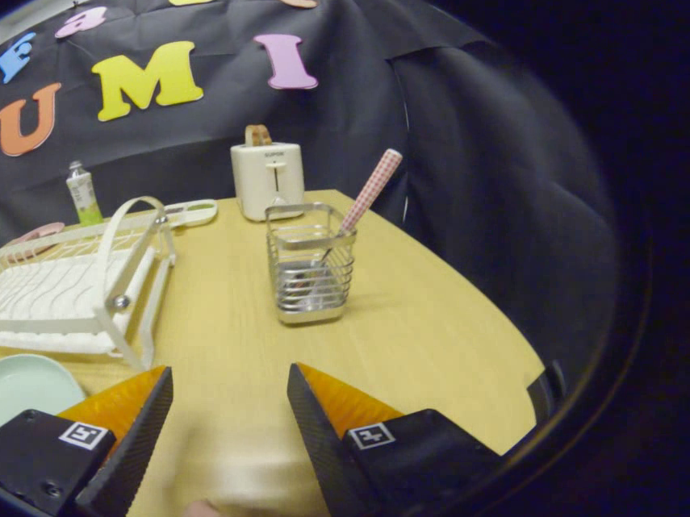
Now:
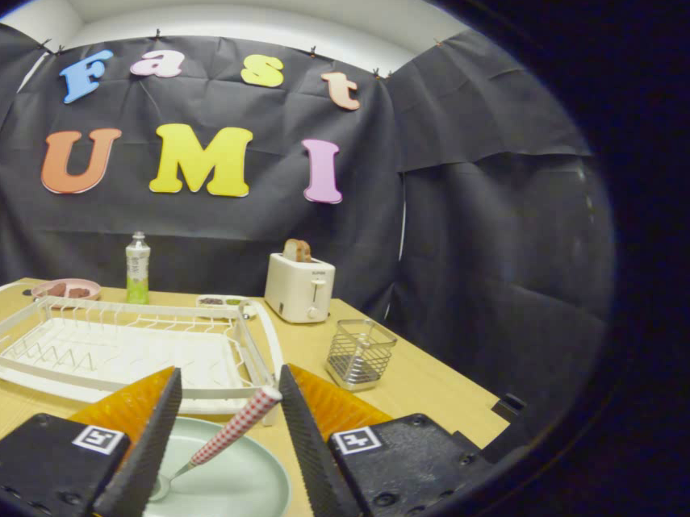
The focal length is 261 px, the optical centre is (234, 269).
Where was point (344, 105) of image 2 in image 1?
[297, 4]
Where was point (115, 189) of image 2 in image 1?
[67, 132]
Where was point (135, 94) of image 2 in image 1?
[65, 51]
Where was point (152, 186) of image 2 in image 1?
[101, 117]
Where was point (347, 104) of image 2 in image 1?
[301, 3]
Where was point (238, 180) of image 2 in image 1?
[188, 85]
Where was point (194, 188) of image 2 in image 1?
[144, 105]
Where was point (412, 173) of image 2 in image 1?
[400, 59]
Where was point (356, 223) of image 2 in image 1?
[346, 109]
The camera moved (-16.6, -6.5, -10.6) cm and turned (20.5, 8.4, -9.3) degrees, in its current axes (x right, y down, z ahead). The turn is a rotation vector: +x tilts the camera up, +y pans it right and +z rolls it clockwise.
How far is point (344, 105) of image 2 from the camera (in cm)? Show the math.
Match in image 1: (297, 4)
Lens distortion: too large to triangulate
Depth ≈ 86.1 cm
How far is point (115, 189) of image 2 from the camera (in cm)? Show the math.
Match in image 1: (67, 132)
Lens distortion: too large to triangulate
Depth ≈ 78.7 cm
